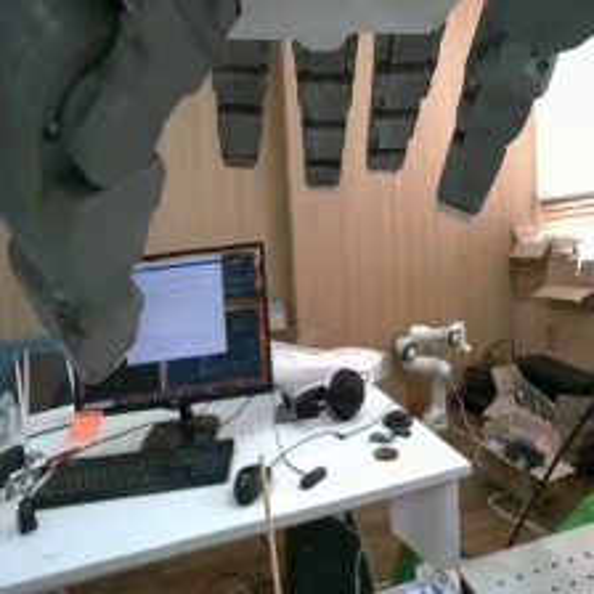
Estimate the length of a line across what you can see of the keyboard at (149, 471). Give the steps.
True size ≈ 42.6 cm
Edge pixels: (41, 487), (228, 460)
Size in pixels = √((228 − 41)² + (487 − 460)²) = 189 px
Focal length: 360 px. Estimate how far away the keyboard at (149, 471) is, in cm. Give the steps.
Distance from the camera = focal length × true size ÷ size in pixels = 360 × 42.6 ÷ 189 = 81.1 cm
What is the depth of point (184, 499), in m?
0.759
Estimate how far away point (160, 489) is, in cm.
79.2
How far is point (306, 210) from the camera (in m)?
2.645
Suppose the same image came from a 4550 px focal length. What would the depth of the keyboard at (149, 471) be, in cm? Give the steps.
Distance from the camera = focal length × true size ÷ size in pixels = 4550 × 42.6 ÷ 189 = 1025.6 cm
